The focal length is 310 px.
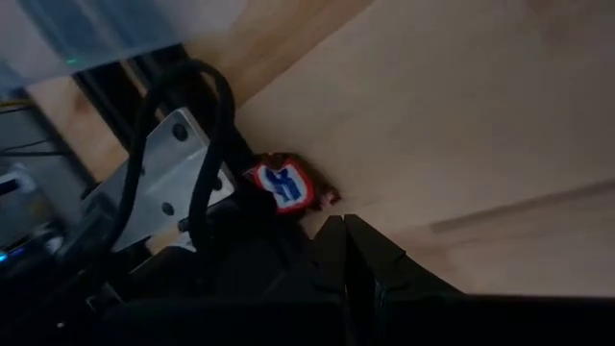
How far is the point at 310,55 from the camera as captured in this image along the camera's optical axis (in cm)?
12.7

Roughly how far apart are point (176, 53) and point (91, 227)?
0.164 metres

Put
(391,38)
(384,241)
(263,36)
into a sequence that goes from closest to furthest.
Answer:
(384,241), (391,38), (263,36)

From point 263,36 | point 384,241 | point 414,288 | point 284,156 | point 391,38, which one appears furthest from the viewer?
point 284,156

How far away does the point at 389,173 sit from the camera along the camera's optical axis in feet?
0.444

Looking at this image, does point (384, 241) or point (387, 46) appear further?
point (387, 46)

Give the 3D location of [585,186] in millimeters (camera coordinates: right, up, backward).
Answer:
(93, -4, -103)

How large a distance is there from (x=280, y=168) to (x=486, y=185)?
0.086 metres

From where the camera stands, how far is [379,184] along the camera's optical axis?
0.460 ft

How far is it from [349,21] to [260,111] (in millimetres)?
60

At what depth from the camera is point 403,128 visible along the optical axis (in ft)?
0.404

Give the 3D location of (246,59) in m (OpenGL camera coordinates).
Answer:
(-0.029, 0.053, -0.142)

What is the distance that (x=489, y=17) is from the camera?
94 mm

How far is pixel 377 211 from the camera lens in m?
0.148

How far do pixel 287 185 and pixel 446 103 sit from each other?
7.5 centimetres

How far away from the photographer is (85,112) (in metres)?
0.225

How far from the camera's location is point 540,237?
0.118 m

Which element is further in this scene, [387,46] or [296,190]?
[296,190]

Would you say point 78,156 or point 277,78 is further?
point 78,156

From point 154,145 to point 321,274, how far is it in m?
0.137

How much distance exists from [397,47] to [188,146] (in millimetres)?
106

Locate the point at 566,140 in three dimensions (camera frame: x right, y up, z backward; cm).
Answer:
(8.3, 1.1, -10.0)

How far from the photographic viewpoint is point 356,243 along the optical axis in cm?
8.1
